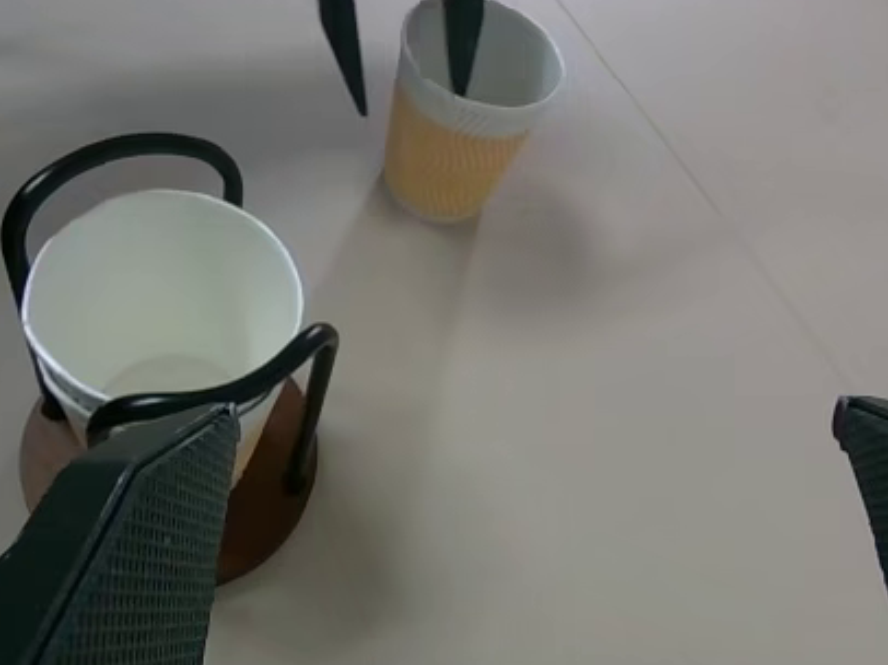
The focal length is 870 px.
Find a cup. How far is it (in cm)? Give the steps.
Location: (451, 147)
Edge pixels: (460, 220), (491, 1)
Apparent span = √((491 − 460)² + (220 − 1)²) = 221 px
Physical span ≈ 10.5 cm
Depth = focal length × physical span / apparent span = 870 × 10.5 / 221 = 41.3 cm
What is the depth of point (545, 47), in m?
0.389
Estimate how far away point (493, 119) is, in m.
0.366
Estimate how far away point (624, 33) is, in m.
0.575
